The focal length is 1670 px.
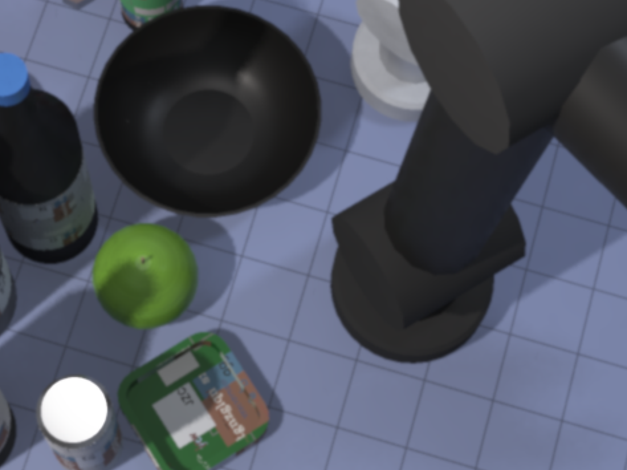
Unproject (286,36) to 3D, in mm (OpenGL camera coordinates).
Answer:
(-21, 160, -1348)

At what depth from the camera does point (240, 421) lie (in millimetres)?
1304

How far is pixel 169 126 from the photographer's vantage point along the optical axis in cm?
137.4

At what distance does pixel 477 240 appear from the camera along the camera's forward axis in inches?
43.43

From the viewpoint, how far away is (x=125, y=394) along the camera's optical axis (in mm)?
1290

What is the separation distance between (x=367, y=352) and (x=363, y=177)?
0.147 m

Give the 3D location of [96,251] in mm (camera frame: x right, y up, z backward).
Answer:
(-175, -13, -1343)

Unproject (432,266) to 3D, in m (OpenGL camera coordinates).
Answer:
(0.082, -0.021, -1.153)

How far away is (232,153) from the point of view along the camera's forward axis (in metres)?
1.369

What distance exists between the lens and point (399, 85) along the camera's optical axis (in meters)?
1.360

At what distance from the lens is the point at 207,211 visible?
1319 mm

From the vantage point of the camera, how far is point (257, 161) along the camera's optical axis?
136.6 centimetres

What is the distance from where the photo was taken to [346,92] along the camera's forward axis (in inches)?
54.90
